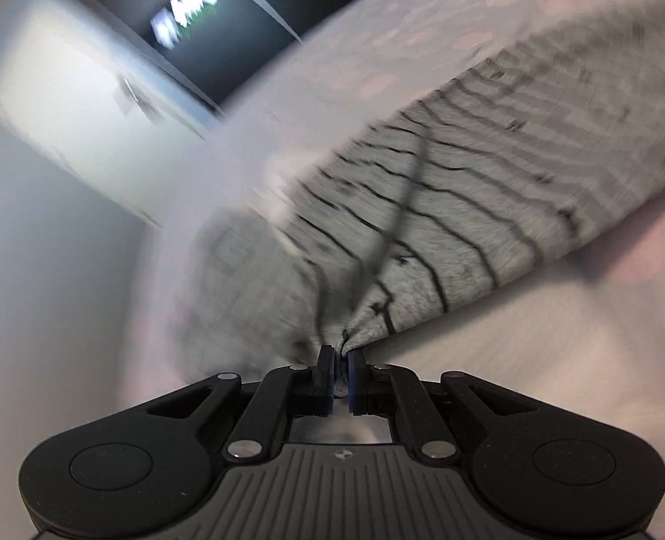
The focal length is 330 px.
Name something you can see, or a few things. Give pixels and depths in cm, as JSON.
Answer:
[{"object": "dark wardrobe", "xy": [261, 37], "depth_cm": 178.6}]

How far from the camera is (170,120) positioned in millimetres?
1881

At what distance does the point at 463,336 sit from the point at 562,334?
60 mm

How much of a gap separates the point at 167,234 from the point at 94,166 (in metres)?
1.741

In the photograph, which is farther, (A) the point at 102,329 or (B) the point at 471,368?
(A) the point at 102,329

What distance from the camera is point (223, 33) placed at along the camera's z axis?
5.563 feet

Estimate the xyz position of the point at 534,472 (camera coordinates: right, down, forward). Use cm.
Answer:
(3.9, 3.9, 4.7)

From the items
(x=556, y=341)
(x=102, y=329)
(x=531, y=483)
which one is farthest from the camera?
(x=102, y=329)

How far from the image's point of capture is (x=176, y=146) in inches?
79.14

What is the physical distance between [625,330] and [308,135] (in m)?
0.553

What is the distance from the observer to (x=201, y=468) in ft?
0.173

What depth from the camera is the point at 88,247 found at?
61.58 inches

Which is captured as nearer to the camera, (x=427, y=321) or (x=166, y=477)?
(x=166, y=477)

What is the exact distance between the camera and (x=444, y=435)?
65 mm

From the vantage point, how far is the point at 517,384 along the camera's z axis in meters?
0.149

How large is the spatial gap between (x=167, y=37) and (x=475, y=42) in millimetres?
2137

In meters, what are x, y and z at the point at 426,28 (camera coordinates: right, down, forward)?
(0.188, -0.502, 0.533)

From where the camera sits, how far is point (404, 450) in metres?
0.061
